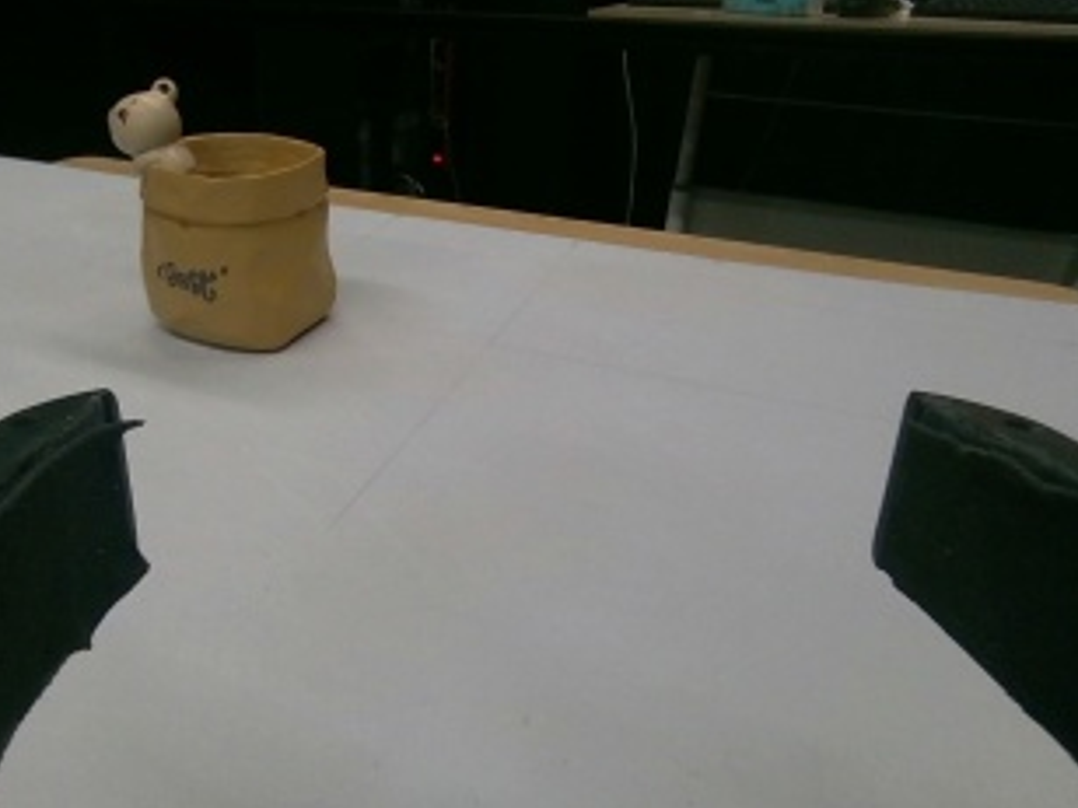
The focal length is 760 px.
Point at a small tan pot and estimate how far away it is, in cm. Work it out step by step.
Pixel: (236, 264)
Opposite edges: (145, 241), (327, 241)
Apparent size = 327 − 145 = 182 px
True size ≈ 7.6 cm
Distance from the camera = focal length × true size ÷ apparent size = 760 × 7.6 ÷ 182 = 31.7 cm
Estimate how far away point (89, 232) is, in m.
0.464
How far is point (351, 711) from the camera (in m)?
0.176
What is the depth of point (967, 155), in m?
1.448
